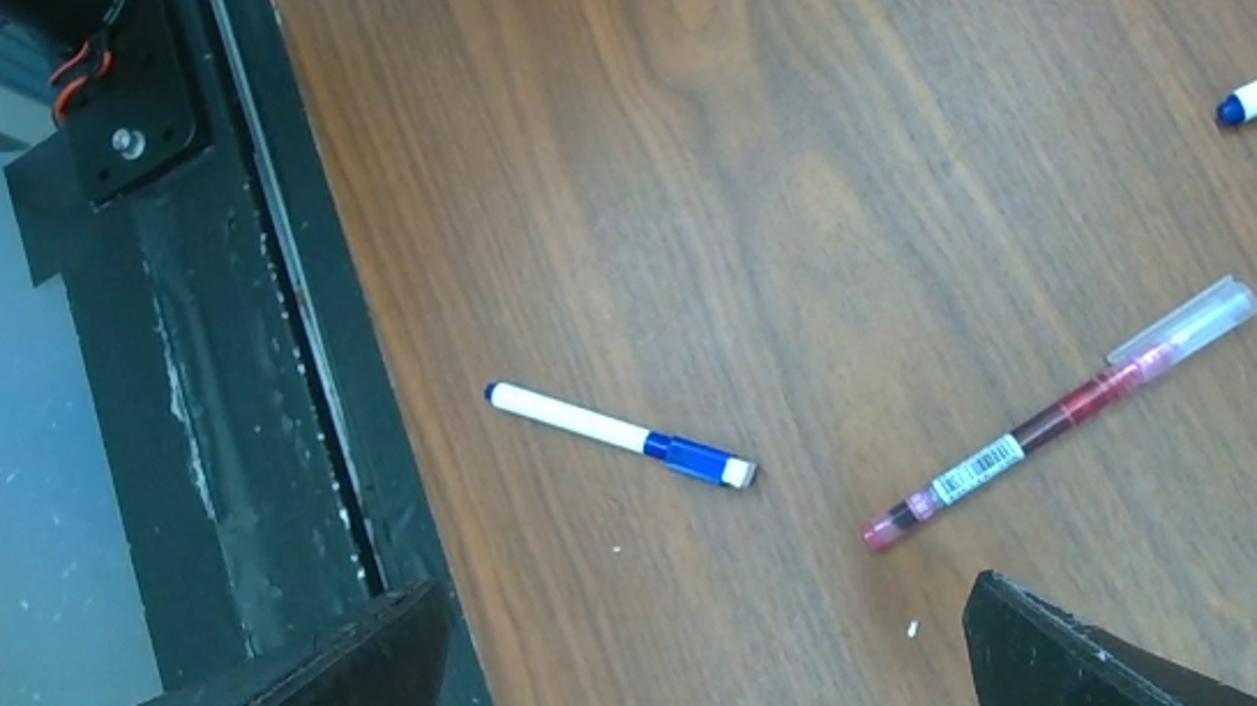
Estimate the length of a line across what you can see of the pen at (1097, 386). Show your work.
Actual span ≈ 14.2 cm
Endpoints: (865, 536), (1251, 288)
Span in pixels = √((1251 − 865)² + (536 − 288)²) = 459 px
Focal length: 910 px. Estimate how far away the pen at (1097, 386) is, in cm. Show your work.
Distance from the camera = focal length × actual span / span in pixels = 910 × 14.2 / 459 = 28.2 cm
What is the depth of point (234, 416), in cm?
39.2
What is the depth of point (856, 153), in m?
0.323
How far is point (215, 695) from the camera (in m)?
0.095
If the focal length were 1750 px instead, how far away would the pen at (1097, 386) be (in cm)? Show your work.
Distance from the camera = focal length × actual span / span in pixels = 1750 × 14.2 / 459 = 54.1 cm
